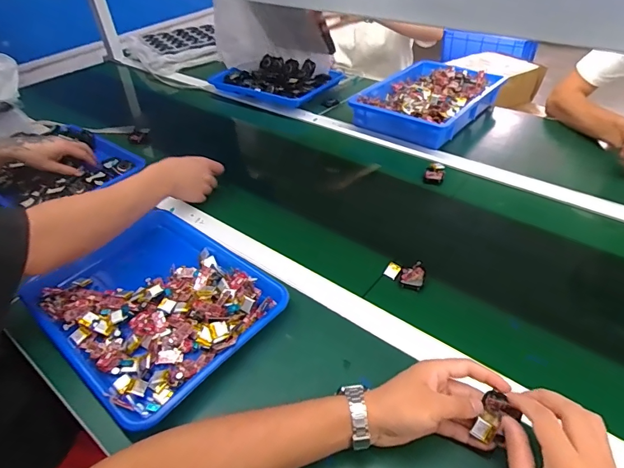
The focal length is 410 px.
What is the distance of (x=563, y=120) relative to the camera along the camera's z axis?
34.94 inches

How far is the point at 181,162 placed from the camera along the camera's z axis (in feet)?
2.251

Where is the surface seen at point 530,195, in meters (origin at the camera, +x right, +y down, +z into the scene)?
(0.402, -0.072, 0.758)

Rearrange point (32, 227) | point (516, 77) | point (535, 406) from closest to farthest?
1. point (535, 406)
2. point (32, 227)
3. point (516, 77)

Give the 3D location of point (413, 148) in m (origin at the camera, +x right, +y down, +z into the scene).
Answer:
(0.224, -0.188, 0.907)

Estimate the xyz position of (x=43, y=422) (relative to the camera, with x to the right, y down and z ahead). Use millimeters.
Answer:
(-419, 294, 643)

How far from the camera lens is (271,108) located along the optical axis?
3.393 ft

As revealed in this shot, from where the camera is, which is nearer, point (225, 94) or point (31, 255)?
point (31, 255)

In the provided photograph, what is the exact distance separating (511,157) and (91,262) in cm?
83.4

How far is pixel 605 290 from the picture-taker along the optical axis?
107.0 cm

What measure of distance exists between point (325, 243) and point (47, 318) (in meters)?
0.792

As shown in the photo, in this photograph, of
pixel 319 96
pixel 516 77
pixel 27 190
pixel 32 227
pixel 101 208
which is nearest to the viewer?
pixel 32 227

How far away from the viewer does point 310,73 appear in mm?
1096

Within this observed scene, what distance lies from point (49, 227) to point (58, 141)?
369 mm

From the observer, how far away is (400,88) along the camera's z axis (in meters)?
1.018

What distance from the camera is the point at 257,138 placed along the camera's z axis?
1.308 metres

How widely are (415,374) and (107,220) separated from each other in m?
0.455

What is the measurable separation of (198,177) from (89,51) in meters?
1.408

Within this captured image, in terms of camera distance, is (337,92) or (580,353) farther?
(337,92)

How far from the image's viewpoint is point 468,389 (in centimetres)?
42.7

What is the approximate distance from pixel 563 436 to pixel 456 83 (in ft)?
2.846

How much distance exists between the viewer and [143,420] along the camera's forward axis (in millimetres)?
445

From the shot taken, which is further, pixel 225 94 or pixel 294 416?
pixel 225 94
